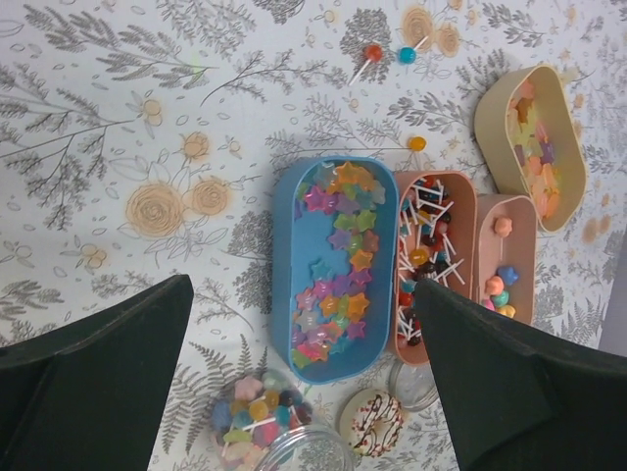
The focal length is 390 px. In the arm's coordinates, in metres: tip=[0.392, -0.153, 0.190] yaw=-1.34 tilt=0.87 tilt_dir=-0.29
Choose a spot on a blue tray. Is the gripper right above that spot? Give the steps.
Blue tray: pixel (301, 244)
Spot straight below the gripper: (193, 233)
Gap right in the picture ≈ 0.090 m
Gap up in the picture ≈ -0.016 m
Picture right, in the arm's axes = (cos(yaw), sin(yaw)) = (cos(-1.34), sin(-1.34)) = (0.229, -0.973)
Picture up, in the arm's axes = (-sin(yaw), cos(yaw)) = (0.973, 0.229)
Move = gap right × picture right + gap up × picture up = 0.090 × (0.229, -0.973) + (-0.016) × (0.973, 0.229) = (0.005, -0.091) m
Goal = tip + move = (0.392, -0.153) + (0.005, -0.091) = (0.397, -0.244) m
Distance to move = √(0.005² + (-0.091)²) = 0.091 m
Lined up (within 0.02 m)? 0.091 ≥ 0.02, so no
